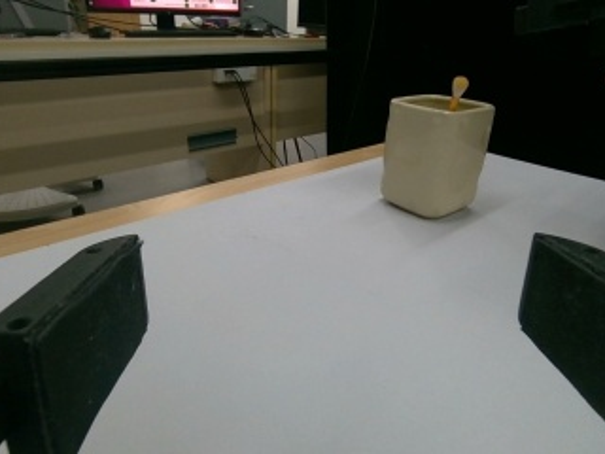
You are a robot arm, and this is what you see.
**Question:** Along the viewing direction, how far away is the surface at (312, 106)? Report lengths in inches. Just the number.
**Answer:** 70.5

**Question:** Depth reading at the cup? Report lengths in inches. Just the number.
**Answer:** 15.1

